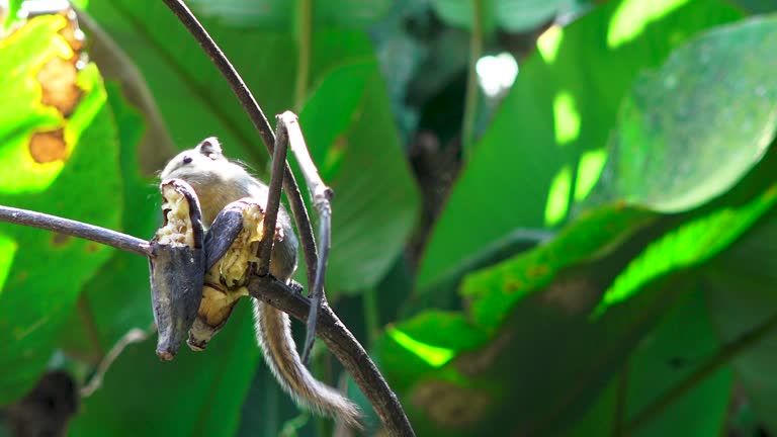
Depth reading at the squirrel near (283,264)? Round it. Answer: roughly 1.0 meters
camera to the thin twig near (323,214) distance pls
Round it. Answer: roughly 0.7 meters
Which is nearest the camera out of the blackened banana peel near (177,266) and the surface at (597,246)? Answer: the blackened banana peel near (177,266)
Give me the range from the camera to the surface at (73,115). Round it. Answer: roughly 1.4 meters
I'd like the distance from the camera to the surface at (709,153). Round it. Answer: roughly 1.5 meters
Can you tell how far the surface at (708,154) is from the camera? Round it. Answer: roughly 1.5 meters
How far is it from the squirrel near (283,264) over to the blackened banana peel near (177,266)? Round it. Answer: roughly 0.2 meters
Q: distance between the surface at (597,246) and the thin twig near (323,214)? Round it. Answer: roughly 0.8 meters
